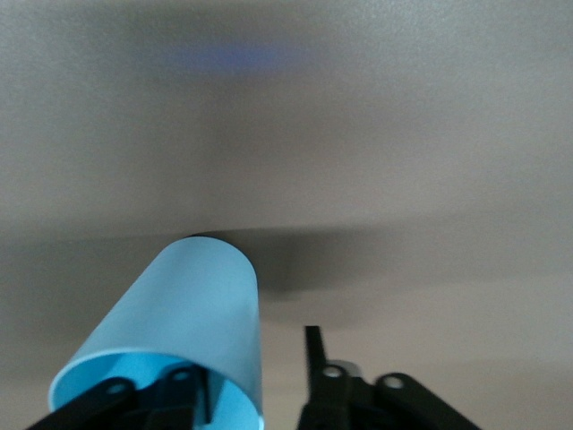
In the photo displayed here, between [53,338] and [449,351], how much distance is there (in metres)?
0.268

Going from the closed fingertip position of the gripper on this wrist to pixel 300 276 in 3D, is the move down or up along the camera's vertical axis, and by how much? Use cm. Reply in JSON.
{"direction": "up", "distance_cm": 2.5}

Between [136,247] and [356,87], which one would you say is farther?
[136,247]

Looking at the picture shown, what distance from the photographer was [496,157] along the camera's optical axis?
0.542 feet

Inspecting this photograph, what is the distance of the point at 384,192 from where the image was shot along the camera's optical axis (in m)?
0.175

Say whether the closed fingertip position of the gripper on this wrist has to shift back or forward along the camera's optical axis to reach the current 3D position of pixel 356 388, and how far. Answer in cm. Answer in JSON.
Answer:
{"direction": "back", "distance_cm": 5.1}

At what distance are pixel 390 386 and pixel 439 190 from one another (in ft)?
0.344

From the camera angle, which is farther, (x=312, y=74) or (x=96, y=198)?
(x=96, y=198)

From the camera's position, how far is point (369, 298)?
8.28 inches

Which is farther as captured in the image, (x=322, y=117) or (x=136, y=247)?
(x=136, y=247)

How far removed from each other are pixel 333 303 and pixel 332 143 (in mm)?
100

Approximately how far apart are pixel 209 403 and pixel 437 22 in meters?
0.171

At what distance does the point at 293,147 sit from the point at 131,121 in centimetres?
7.6

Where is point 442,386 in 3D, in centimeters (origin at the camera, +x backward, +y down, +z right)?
(-25.0, 12.4, 11.2)

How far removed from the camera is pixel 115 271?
20.3 centimetres

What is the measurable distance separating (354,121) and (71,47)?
0.125 metres

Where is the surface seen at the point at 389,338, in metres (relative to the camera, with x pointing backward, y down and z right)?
(-0.226, 0.080, 0.066)

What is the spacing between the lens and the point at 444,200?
177 mm

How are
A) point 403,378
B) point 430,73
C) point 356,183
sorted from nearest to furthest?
point 403,378 → point 430,73 → point 356,183

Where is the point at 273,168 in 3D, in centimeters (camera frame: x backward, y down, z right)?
(-17.0, -2.3, -0.7)

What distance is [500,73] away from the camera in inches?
5.78

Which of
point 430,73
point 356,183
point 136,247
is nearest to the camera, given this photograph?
point 430,73

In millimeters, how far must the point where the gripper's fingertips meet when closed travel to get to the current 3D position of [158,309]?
57

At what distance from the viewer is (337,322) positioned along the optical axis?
0.220 m

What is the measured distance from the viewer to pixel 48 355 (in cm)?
23.9

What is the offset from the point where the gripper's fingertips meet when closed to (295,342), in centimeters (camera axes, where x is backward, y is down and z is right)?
(-6.6, 2.4, 1.6)

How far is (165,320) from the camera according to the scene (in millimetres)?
125
